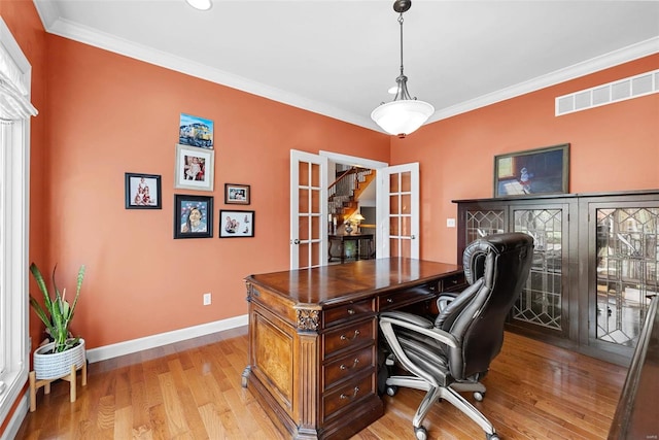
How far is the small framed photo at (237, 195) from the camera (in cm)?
312.9
